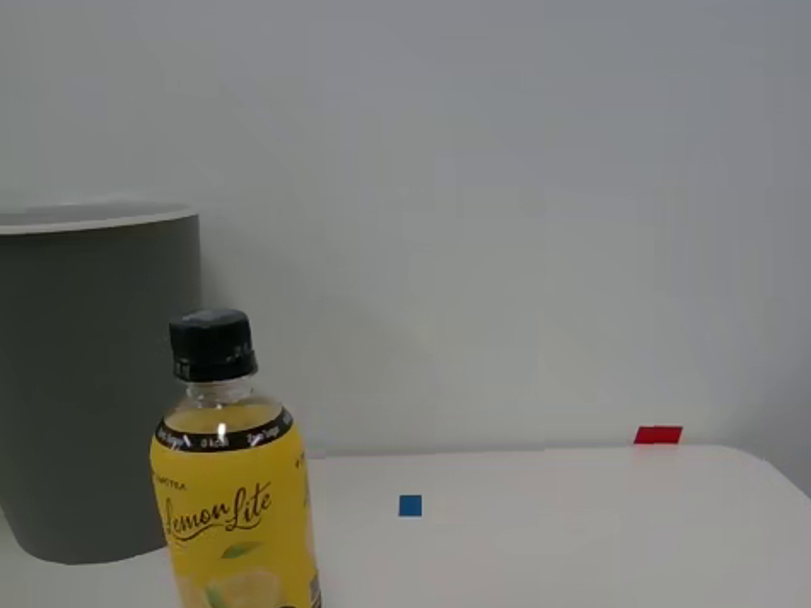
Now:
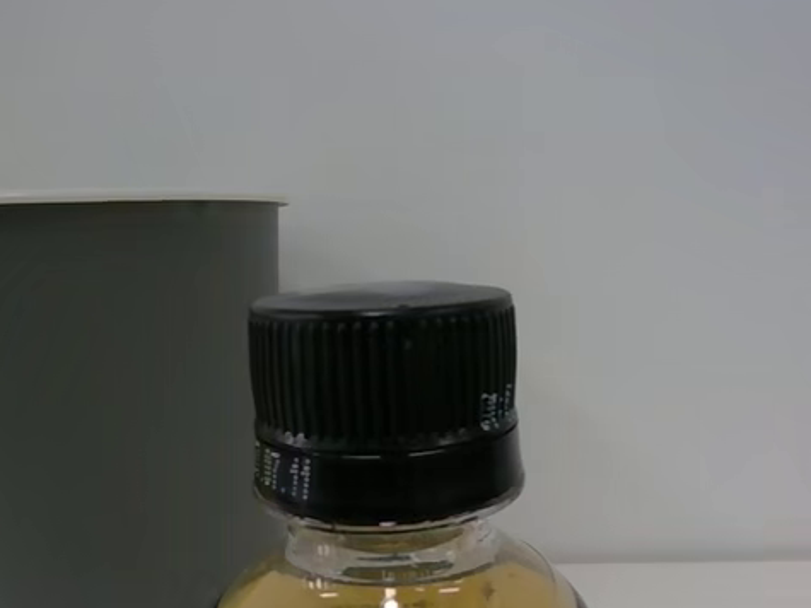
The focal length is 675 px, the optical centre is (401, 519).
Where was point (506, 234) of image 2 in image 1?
[360, 222]
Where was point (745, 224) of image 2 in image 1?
[521, 217]
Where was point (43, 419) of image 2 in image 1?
[62, 355]
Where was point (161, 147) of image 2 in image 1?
[110, 156]
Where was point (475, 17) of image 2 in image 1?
[329, 74]
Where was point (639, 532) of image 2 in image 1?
[466, 432]
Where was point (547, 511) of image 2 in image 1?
[401, 418]
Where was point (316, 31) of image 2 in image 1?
[219, 78]
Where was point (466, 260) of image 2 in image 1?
[333, 240]
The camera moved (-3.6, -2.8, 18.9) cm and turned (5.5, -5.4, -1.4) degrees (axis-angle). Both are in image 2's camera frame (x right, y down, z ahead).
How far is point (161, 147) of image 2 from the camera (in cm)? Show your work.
Match in image 1: (110, 156)
Lens distortion: small
With the camera's turn undone = (110, 156) rotated by (-5.5, 5.4, 1.4) degrees = (201, 240)
Shift in y = 240 − 147 = 93 px
Pixels from centre = 240 − 519 = -279 px
Depth = (focal length × move down − pixels from centre × move ahead) / shift = (675 × (-2.8) − (-279) × 18.9) / 93 = (-1890 − (-5273.1)) / 93 = 3383.1 / 93 = 36.4 cm
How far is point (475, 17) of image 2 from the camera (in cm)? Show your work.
Match in image 1: (329, 74)
Lens distortion: too large to triangulate
Estimated depth ≈ 33.8 cm
